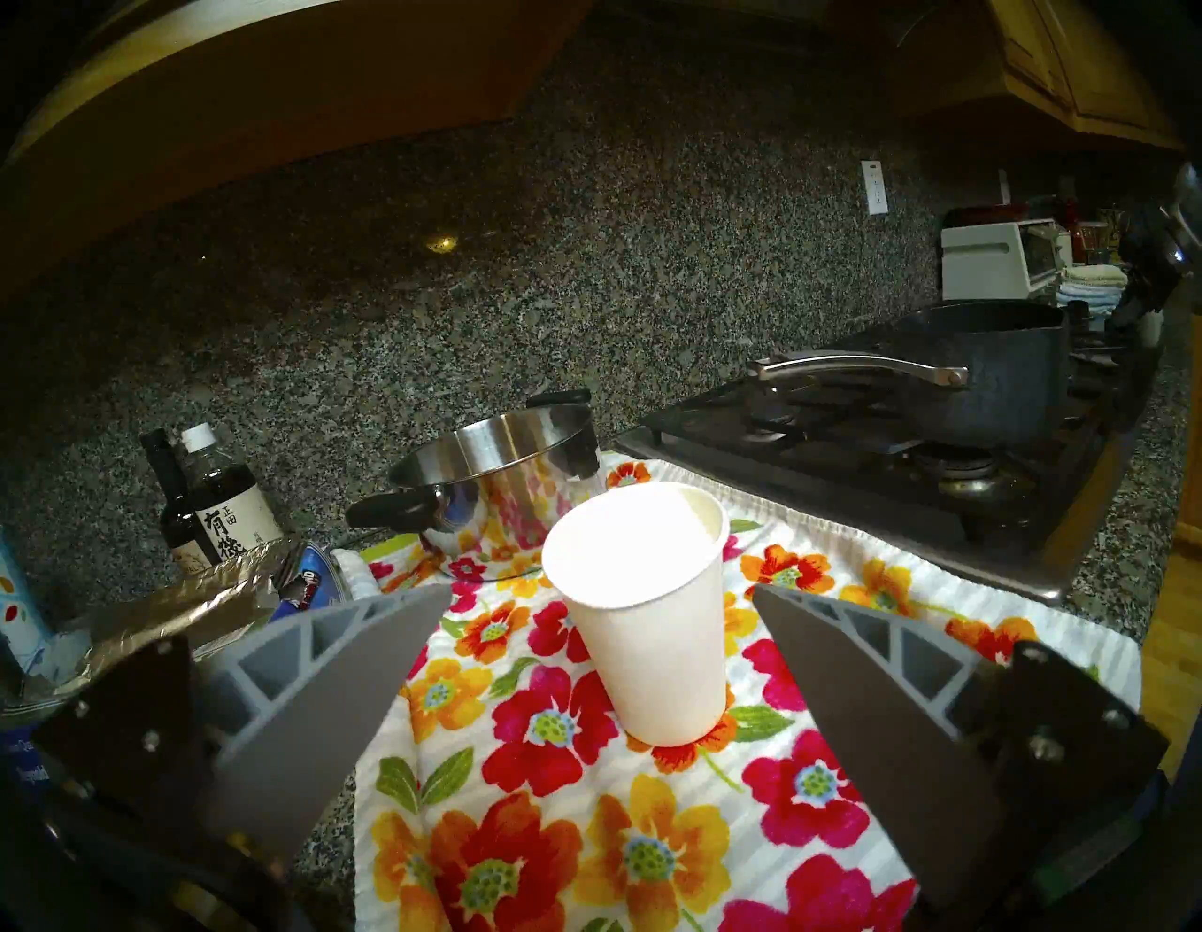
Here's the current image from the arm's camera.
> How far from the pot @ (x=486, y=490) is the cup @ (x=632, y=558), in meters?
0.148 m.
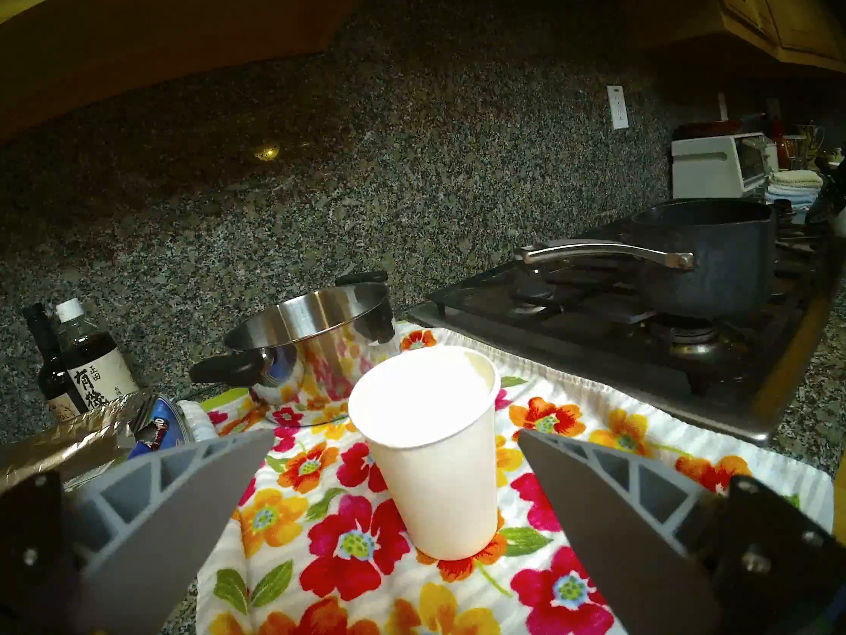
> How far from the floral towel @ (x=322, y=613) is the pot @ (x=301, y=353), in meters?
0.205 m.
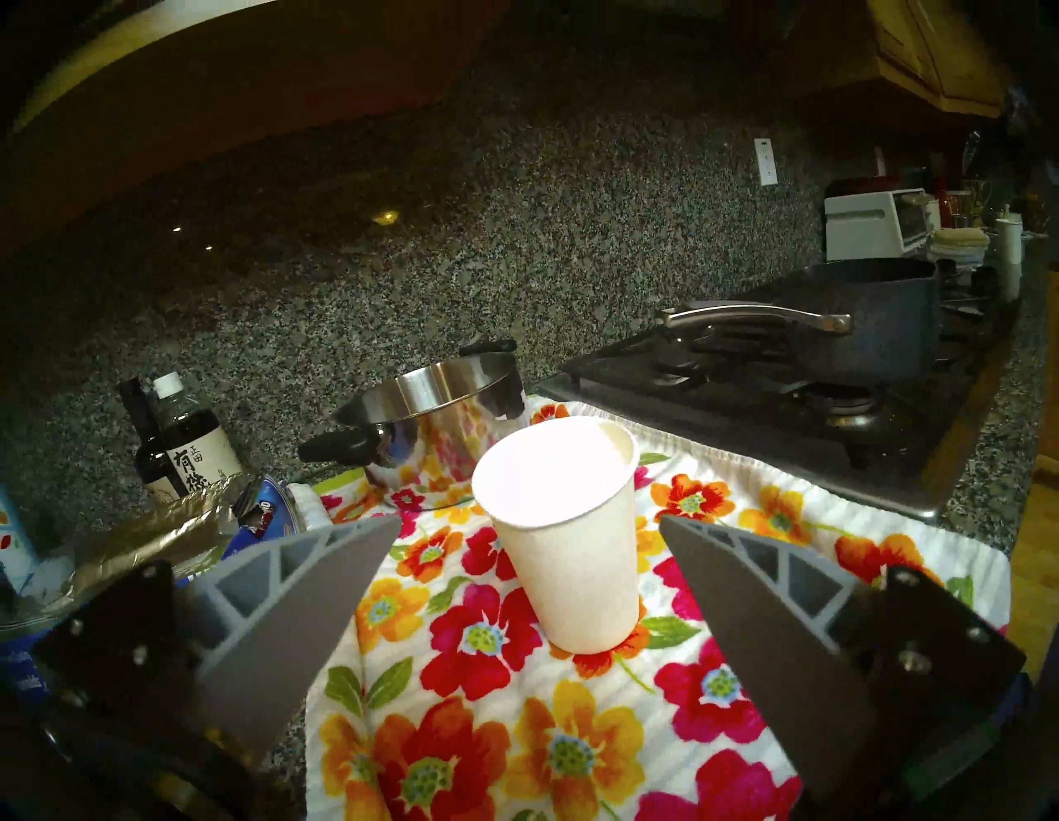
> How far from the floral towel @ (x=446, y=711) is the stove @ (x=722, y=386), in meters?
0.398 m.
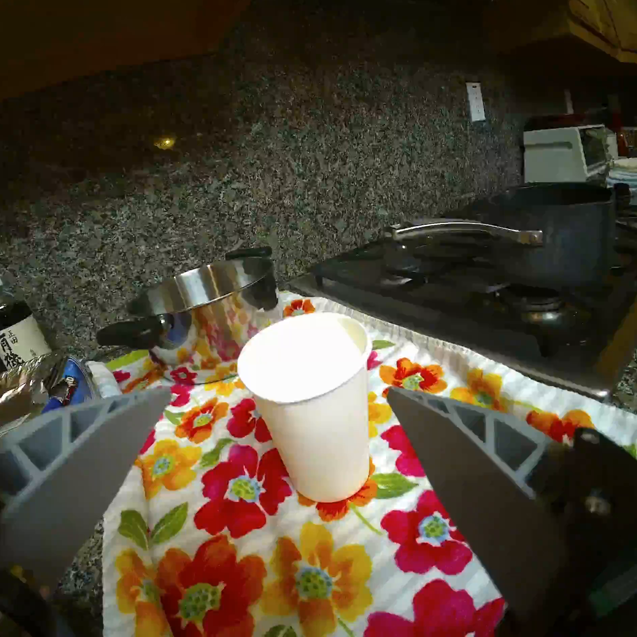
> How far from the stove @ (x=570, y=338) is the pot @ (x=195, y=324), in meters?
0.358 m.
